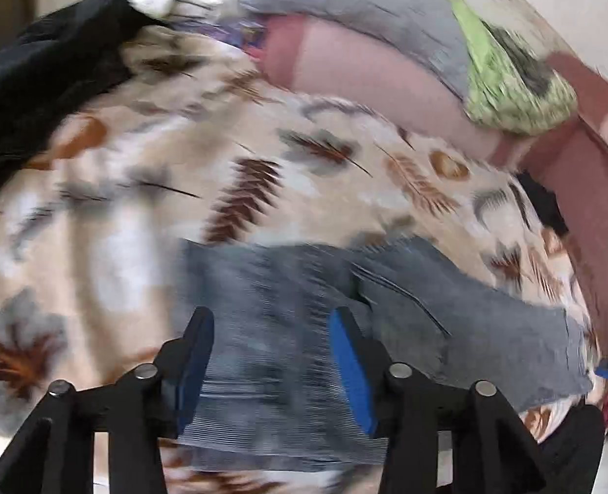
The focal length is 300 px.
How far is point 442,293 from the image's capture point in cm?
34.3

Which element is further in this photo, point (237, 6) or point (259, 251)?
point (237, 6)

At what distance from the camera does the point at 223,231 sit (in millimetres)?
296

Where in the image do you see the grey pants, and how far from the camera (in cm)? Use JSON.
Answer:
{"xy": [286, 293], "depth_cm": 23.6}

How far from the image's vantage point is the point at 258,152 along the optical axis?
15.80 inches

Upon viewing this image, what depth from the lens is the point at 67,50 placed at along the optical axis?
0.270 m

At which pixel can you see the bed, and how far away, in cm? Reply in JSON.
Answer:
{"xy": [115, 204], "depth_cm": 25.7}

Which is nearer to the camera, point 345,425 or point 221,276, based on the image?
point 345,425

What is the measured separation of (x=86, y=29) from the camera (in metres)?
0.286

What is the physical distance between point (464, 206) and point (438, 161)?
0.141m

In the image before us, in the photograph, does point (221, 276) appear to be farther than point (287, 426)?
Yes

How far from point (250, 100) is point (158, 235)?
0.359 metres

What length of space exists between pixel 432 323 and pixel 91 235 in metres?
0.362

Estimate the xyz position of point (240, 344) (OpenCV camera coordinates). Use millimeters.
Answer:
(-45, 70, 205)

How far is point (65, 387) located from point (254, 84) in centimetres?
62.4

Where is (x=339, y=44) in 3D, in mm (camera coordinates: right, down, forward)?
(95, -467, 585)

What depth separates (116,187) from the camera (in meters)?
0.268

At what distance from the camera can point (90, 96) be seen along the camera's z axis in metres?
0.334

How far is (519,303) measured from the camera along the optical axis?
0.399 meters
